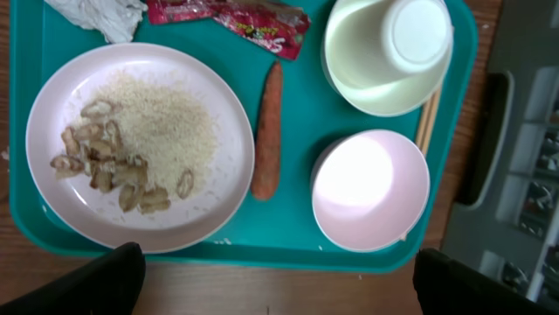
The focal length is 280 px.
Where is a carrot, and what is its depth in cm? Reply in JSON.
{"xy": [268, 134], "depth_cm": 26.5}
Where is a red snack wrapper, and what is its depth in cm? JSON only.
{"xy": [272, 23], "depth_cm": 24.3}
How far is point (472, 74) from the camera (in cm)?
31.8
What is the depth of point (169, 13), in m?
0.234
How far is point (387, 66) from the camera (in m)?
0.208
